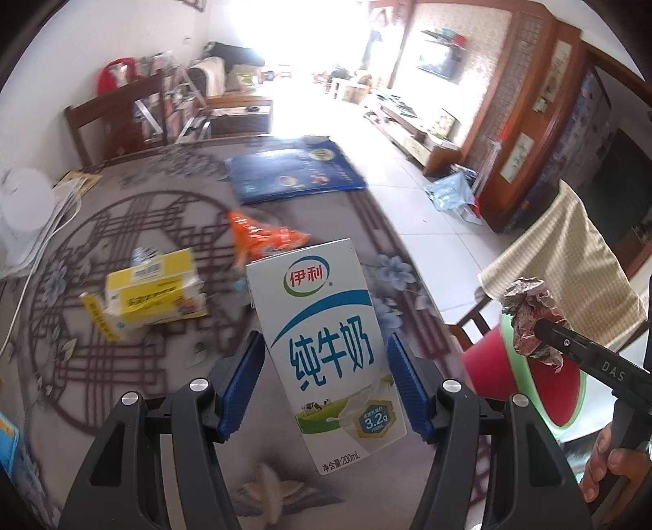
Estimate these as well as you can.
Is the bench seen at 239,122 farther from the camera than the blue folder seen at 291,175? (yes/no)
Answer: Yes.
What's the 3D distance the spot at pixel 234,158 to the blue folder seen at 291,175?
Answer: 14.3 cm.
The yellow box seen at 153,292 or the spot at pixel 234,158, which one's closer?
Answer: The yellow box seen at 153,292.
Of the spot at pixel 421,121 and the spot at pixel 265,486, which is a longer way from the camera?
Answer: The spot at pixel 421,121.
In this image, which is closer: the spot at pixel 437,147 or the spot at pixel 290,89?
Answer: The spot at pixel 437,147.
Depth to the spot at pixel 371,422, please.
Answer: 10.4 cm.
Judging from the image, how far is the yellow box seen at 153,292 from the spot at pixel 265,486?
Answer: 23.0 cm.
